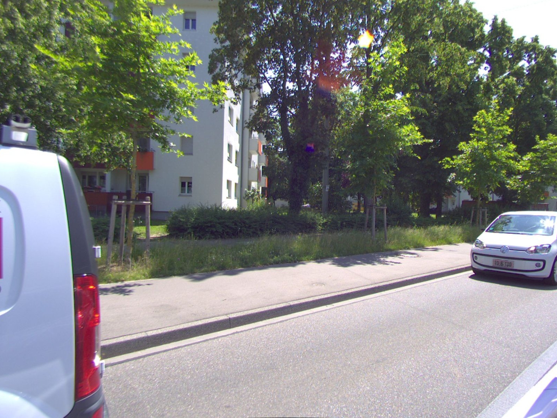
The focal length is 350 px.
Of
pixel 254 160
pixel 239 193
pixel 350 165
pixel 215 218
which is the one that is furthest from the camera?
pixel 254 160

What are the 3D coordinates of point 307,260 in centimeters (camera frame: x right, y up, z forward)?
(70, -119, 828)

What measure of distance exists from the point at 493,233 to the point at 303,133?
795 cm

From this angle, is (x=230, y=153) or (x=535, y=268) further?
(x=230, y=153)

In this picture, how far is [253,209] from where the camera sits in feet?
48.2

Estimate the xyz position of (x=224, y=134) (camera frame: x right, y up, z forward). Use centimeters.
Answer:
(-364, 476, 2306)

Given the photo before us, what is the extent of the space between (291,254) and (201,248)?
2252mm

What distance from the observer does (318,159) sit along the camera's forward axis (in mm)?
14438

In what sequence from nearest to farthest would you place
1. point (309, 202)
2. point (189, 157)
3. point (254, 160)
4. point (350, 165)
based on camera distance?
point (350, 165)
point (309, 202)
point (189, 157)
point (254, 160)

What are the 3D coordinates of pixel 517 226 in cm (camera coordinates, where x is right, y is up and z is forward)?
(615, -44, 875)

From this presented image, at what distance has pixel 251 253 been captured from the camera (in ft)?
26.7

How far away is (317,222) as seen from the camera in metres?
14.9

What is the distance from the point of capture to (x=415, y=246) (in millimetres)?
11465

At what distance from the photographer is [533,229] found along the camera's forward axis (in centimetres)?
854

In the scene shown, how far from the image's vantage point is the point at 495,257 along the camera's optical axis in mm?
7417

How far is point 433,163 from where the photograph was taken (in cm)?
2290

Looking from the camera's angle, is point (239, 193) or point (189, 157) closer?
point (189, 157)

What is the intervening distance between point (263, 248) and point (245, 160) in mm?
23691

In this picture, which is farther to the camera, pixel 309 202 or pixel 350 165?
pixel 309 202

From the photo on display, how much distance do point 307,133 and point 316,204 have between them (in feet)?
19.1

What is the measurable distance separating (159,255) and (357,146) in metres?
7.08

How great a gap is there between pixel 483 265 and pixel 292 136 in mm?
8995

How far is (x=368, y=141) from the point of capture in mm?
11570
